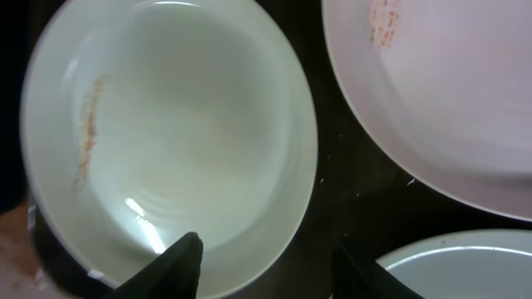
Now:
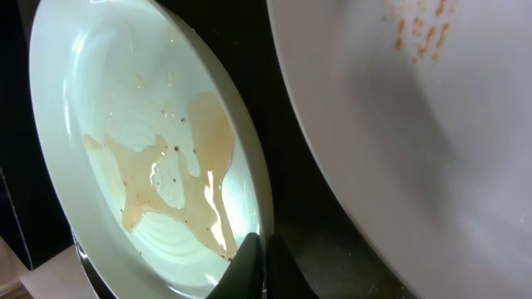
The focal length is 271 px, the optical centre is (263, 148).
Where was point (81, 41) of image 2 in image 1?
out of view
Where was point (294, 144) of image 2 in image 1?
[327, 78]
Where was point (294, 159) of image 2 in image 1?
[326, 88]
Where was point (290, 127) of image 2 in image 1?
[325, 65]
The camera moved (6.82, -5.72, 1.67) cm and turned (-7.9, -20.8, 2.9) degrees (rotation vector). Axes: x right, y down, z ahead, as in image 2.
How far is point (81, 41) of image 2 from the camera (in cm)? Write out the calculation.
In image 1: out of view, so can't triangulate
Depth by eye ≈ 14.7 cm
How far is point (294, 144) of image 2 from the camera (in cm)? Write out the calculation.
In image 1: (327, 78)
Lens distortion: small
With the camera's turn undone = (327, 78) rotated by (7.9, 20.8, -2.9) degrees = (448, 12)
Parallax in x = 448 − 294 = 154 px
Pixels from centre = 448 − 263 = 185 px
Depth = (focal length × move right − pixels from centre × move ahead) / parallax = (271 × 6.82 − 185 × 1.67) / 154 = (1848.22 − 308.95) / 154 = 1539.27 / 154 = 10.0 cm
